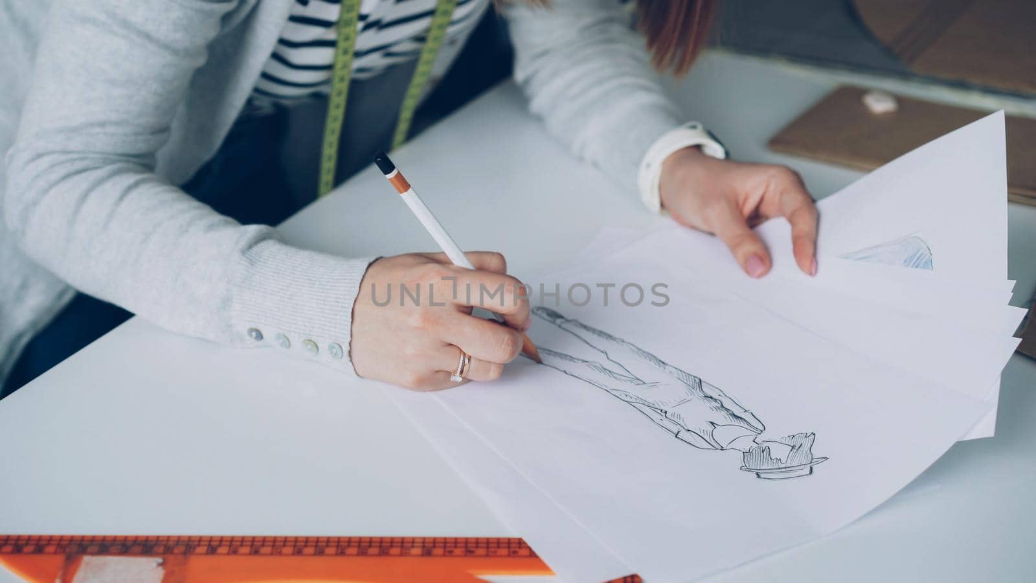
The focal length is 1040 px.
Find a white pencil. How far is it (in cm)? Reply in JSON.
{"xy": [436, 230], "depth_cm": 57.7}
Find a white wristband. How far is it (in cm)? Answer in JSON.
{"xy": [664, 151], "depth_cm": 75.4}
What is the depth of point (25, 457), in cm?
55.2
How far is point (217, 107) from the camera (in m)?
0.753
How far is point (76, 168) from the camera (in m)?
0.633
